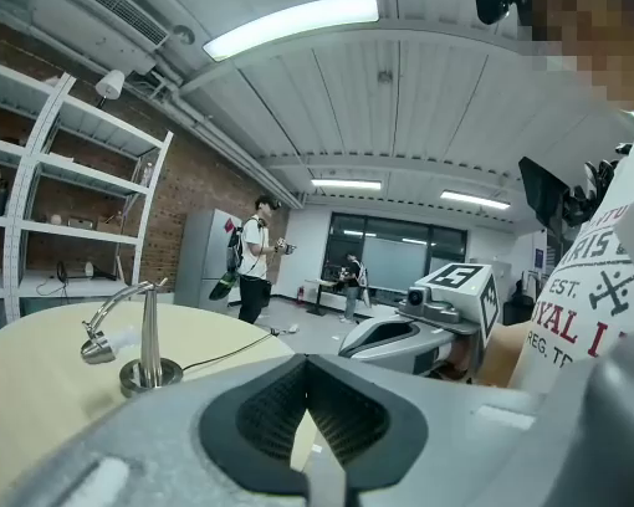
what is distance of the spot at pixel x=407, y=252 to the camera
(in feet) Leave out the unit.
14.8
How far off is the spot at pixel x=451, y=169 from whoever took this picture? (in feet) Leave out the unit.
7.7
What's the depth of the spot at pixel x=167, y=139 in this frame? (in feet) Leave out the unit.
3.9
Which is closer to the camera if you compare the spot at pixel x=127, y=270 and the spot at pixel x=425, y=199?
spot at pixel x=127, y=270
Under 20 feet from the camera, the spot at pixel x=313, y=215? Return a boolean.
True
